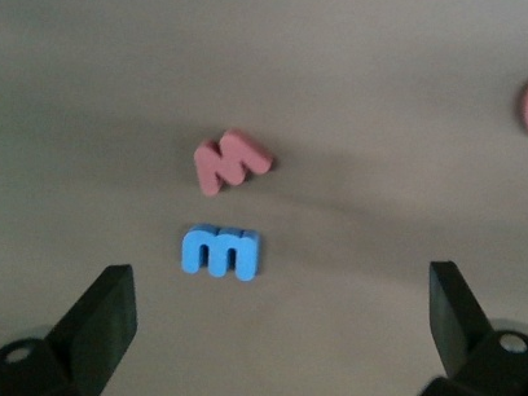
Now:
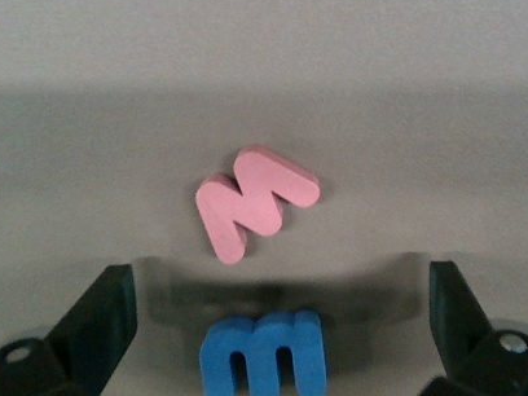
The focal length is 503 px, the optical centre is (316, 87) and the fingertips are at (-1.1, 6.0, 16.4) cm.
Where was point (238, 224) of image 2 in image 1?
[217, 174]
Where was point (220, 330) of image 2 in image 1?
[197, 230]
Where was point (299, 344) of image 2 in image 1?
[242, 249]
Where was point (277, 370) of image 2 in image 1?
[226, 260]
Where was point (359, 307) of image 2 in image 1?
[285, 233]
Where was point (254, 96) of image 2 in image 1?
[240, 99]
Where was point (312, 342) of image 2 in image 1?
[250, 249]
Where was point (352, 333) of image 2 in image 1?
[278, 247]
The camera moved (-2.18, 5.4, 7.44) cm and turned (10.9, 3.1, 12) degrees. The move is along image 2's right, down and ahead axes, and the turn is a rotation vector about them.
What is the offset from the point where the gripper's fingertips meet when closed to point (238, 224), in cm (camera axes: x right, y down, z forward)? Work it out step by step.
Match in image 1: (217, 174)
Lens distortion: small
Without the rotation = (217, 174) rotated by (-10.9, -3.1, -12) degrees = (214, 302)
Disparity in y = 302 - 224 = 78 px
Pixels from centre = 302 - 87 = 215 px
Depth = (focal length * move down - pixels from centre * move ahead) / disparity = (503 * 5.4 - 215 * 7.44) / 78 = (2716.2 - 1599.6) / 78 = 1116.6 / 78 = 14.3 cm
Right of the camera = (x - centre x) * depth / focal length = (238 - 316) * 14.3 / 503 = -2.2 cm
Down from the camera = (y - centre y) * depth / focal length = (224 - 87) * 14.3 / 503 = 3.9 cm
From the fingertips = (right, down, depth) - fingertips = (-2.2, 3.9, 14.3) - (-1.1, 6.0, 16.4) = (-1.1, -2.1, -2.1) cm
If I closed now, would that point be between the fingertips? no
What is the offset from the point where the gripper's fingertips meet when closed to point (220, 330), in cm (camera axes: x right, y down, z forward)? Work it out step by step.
Match in image 1: (197, 230)
Lens distortion: small
Without the rotation = (197, 230) rotated by (-10.9, -3.1, -12) degrees = (203, 371)
Disparity in y = 371 - 330 = 41 px
Pixels from centre = 371 - 87 = 284 px
Depth = (focal length * move down - pixels from centre * move ahead) / disparity = (503 * 5.4 - 284 * 7.44) / 41 = (2716.2 - 2112.96) / 41 = 603.24 / 41 = 14.7 cm
Right of the camera = (x - centre x) * depth / focal length = (220 - 316) * 14.7 / 503 = -2.8 cm
Down from the camera = (y - centre y) * depth / focal length = (330 - 87) * 14.7 / 503 = 7.1 cm
From the fingertips = (right, down, depth) - fingertips = (-2.8, 7.1, 14.7) - (-1.1, 6.0, 16.4) = (-1.7, 1.1, -1.7) cm
If I closed now, would that point be between the fingertips? maybe
